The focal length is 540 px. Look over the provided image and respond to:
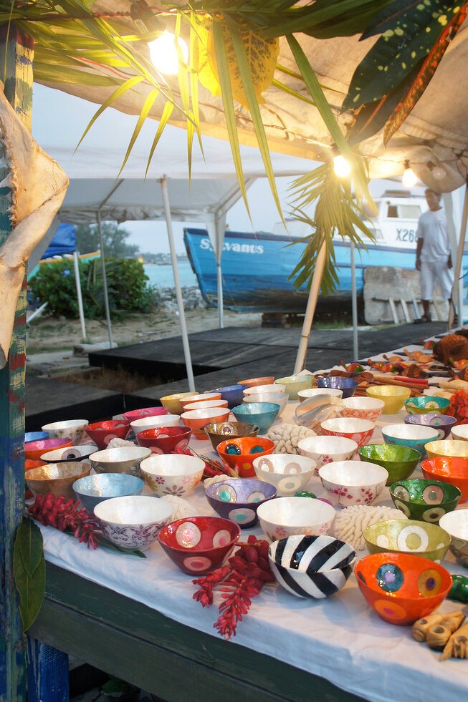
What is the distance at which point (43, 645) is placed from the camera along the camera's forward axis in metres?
1.04

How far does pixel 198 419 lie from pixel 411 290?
1160cm

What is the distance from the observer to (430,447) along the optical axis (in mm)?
1196

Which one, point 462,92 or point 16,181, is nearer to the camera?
point 16,181

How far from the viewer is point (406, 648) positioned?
25.4 inches

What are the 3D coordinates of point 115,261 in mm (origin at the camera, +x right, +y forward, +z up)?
(-3125, 14295, 2362)

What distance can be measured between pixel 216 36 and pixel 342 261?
12.7 metres

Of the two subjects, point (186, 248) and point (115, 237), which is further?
point (115, 237)

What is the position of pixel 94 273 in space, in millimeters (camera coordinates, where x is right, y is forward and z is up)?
(-3232, 12566, 1811)

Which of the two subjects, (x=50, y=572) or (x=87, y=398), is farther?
(x=87, y=398)

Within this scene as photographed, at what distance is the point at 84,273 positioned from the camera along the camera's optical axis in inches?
570

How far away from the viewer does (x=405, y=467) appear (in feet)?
3.50

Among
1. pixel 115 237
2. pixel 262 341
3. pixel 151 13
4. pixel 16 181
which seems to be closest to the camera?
pixel 16 181

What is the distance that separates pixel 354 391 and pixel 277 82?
108cm

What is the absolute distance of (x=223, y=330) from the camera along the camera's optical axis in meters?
7.68

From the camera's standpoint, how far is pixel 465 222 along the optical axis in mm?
3878

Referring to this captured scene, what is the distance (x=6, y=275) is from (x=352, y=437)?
0.83 m

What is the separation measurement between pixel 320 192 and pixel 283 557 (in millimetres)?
2620

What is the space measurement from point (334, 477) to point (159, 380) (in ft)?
14.3

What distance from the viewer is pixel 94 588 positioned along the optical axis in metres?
0.92

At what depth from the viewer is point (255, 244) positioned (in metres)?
13.4

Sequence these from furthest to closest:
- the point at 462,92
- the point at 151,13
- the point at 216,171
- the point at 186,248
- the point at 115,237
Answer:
the point at 115,237
the point at 186,248
the point at 216,171
the point at 462,92
the point at 151,13

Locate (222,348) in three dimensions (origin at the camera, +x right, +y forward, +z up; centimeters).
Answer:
(-13, 593, 3)
